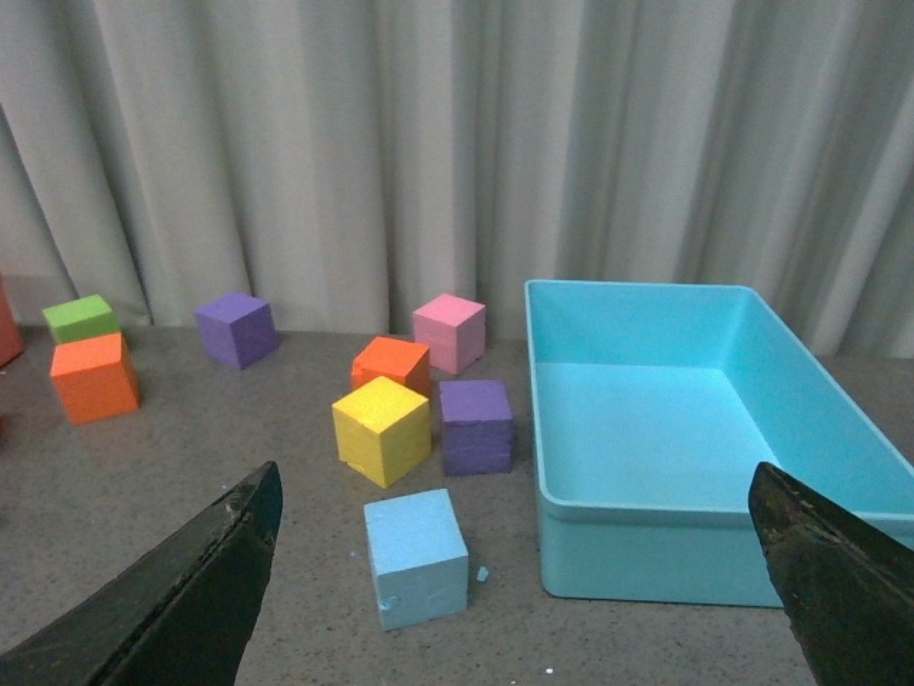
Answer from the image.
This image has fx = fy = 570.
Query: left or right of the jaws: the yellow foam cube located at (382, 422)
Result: left
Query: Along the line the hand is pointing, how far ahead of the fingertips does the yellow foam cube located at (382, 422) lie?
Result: 0.287 m
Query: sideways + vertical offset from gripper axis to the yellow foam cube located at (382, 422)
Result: left 0.069 m / down 0.206 m
